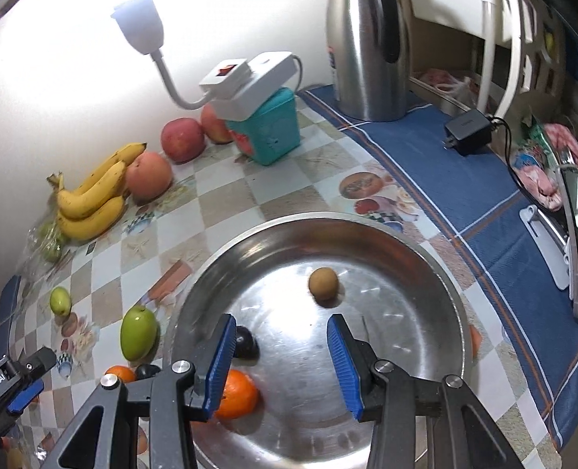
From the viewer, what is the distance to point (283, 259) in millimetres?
225

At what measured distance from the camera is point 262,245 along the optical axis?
8.64 inches

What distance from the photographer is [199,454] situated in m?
0.114

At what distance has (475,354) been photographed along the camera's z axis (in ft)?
0.471

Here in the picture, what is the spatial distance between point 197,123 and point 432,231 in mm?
367

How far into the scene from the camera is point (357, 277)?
0.207 metres

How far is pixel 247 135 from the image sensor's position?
0.282m

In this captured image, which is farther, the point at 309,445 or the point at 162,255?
the point at 162,255

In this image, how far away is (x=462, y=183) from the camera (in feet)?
0.808

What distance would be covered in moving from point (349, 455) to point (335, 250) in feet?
0.575

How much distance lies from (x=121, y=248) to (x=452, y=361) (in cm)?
39.5

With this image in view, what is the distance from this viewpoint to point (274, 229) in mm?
217

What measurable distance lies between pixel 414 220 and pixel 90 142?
21.52 inches

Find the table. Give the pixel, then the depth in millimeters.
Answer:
(265, 182), 298 millimeters

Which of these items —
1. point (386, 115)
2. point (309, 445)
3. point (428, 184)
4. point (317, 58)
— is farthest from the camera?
point (317, 58)

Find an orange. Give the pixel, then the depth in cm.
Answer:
(239, 395), 14.2 cm

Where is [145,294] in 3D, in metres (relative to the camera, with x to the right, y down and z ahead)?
(-0.163, 0.065, 0.240)

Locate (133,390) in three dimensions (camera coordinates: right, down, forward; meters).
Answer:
(-0.053, 0.051, 0.058)

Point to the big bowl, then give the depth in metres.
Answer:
(434, 262), 0.168 metres

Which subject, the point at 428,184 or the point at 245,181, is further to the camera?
the point at 245,181
